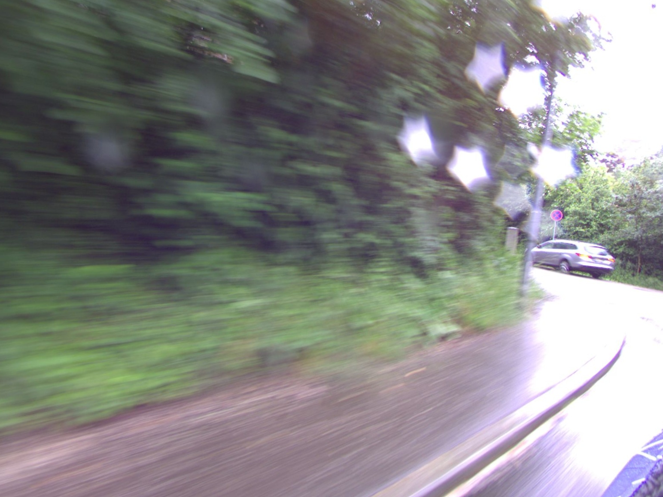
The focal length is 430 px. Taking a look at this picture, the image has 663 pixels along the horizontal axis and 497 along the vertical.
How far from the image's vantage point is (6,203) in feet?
10.4

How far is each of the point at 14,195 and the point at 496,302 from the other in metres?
6.40

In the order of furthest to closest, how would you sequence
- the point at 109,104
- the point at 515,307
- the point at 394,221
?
the point at 515,307 > the point at 394,221 > the point at 109,104

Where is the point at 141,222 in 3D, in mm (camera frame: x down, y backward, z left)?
(-227, -3749, 1713)

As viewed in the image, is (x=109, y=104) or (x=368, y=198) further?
(x=368, y=198)

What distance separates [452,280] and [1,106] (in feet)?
16.6

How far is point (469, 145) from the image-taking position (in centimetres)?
662

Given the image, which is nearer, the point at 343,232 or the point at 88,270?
the point at 88,270

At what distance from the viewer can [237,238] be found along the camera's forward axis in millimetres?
4536

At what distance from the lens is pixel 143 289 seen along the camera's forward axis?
3.53m

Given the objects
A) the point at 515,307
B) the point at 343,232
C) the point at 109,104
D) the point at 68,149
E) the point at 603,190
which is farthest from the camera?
the point at 603,190

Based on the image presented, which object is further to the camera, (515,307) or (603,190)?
(603,190)

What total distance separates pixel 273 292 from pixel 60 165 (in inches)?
85.9

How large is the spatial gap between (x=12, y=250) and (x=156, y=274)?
3.46ft

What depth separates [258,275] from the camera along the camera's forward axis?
441 centimetres

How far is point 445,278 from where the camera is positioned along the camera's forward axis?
582 centimetres

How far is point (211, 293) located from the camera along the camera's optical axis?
3.87m

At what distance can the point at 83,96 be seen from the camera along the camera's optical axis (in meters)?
2.73

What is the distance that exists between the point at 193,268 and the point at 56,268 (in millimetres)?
1085

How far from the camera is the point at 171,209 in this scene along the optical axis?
140 inches

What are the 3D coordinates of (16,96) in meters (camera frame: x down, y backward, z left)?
(-0.95, -2.66, 2.06)

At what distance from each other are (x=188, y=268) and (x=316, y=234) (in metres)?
1.67

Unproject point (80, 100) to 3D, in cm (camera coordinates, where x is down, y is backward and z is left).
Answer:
(-100, -287, 175)
